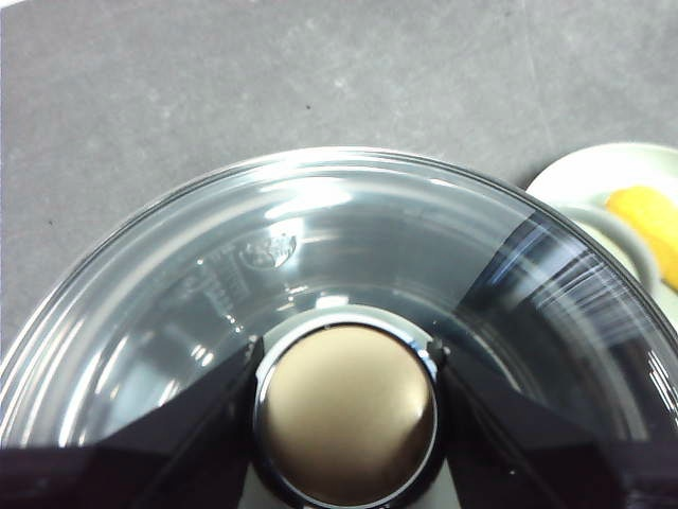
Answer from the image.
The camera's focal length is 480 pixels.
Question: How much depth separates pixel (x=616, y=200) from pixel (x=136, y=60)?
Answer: 11.3 centimeters.

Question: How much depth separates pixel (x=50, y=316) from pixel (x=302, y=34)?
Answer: 31.6 centimeters.

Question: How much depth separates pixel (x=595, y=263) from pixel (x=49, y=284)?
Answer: 18.4 centimeters.

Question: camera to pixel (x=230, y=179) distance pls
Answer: 17.0 centimeters.

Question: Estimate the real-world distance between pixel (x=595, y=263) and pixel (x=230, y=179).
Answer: 12.9 centimeters.

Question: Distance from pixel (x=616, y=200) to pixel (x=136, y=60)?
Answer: 42.6 centimeters.

